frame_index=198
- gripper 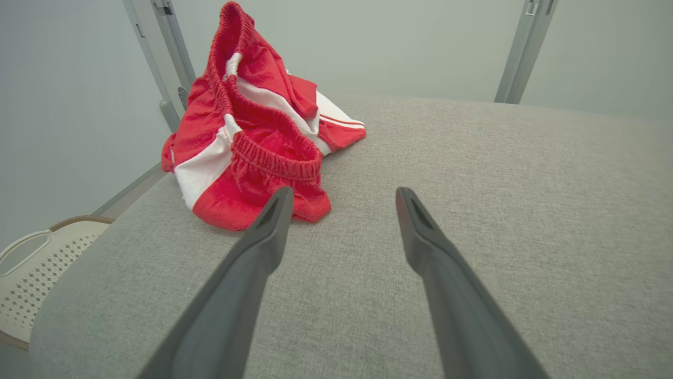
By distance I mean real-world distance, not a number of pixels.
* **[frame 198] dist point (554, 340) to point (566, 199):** 5.2 in.
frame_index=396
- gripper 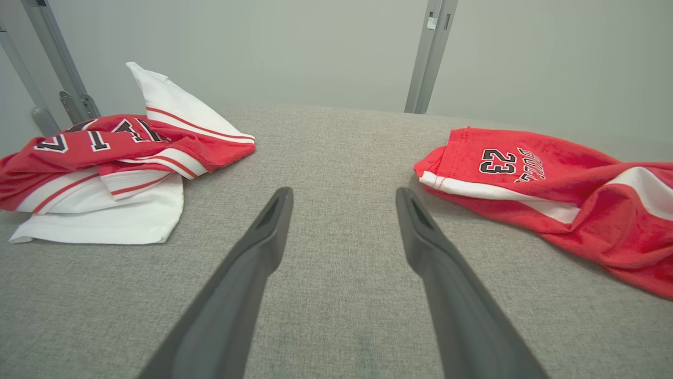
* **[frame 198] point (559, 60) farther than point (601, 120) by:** 10.3 in.
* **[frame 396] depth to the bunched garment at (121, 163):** 8.9 in.
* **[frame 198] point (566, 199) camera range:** 8.9 in.
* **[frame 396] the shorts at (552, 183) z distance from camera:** 8.5 in.
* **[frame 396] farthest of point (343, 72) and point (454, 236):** Point (343, 72).
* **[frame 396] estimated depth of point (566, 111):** 29.5 in.
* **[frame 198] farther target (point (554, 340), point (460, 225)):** Point (460, 225).
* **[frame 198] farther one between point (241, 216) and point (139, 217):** Point (139, 217).
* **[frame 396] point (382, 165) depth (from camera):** 11.5 in.
